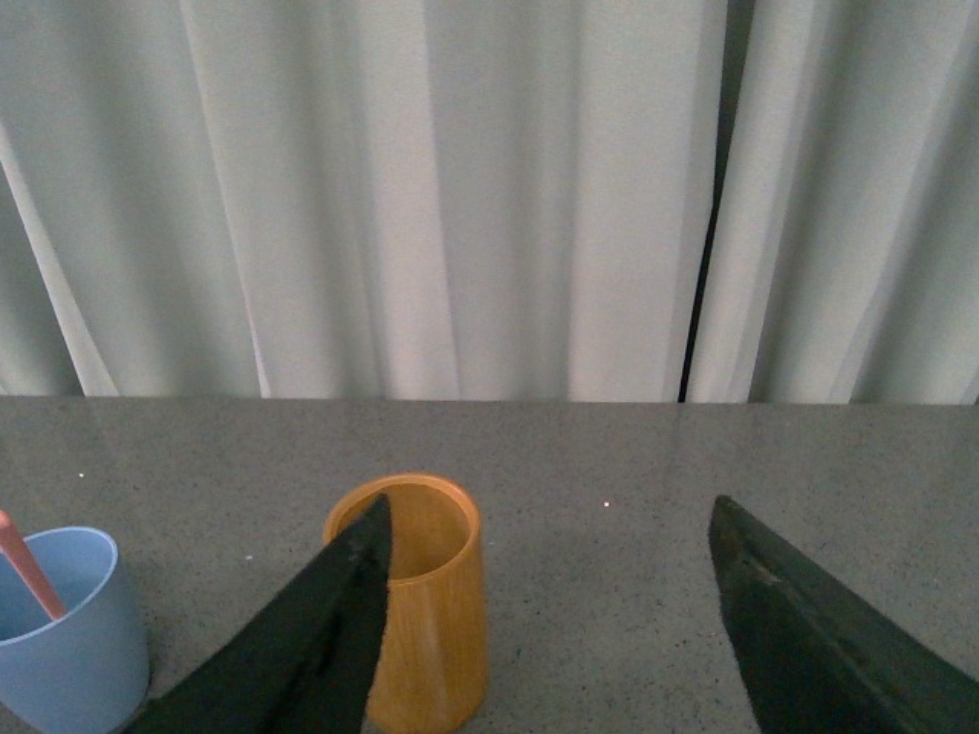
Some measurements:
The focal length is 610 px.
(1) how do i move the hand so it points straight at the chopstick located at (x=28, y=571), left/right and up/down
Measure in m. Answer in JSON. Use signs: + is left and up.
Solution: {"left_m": 0.207, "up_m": -0.133}
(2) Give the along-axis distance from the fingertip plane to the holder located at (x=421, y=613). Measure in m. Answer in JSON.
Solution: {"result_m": 0.118}
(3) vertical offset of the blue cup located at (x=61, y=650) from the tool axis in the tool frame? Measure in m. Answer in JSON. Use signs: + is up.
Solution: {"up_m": -0.197}
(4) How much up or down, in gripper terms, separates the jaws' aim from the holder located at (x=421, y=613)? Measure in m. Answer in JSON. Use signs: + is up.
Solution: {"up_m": -0.174}
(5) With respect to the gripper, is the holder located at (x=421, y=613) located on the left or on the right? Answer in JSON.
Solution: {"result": "left"}
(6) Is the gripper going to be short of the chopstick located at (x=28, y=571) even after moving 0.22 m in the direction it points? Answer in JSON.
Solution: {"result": false}
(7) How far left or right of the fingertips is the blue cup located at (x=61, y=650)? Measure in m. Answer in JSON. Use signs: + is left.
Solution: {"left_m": 0.219}
